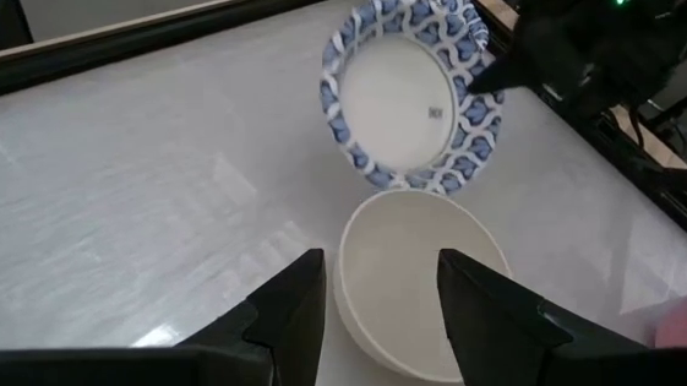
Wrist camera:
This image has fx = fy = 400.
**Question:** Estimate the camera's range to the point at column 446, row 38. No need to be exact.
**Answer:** That's 36 centimeters.

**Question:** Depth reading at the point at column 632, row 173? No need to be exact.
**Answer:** Approximately 63 centimeters.

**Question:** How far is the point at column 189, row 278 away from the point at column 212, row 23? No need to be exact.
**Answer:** I'd say 30 centimeters.

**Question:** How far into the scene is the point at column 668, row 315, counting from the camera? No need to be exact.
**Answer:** Around 45 centimeters.

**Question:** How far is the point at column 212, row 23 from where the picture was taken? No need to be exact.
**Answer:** Roughly 46 centimeters.

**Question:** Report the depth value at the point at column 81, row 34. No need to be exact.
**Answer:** The depth is 37 centimeters.

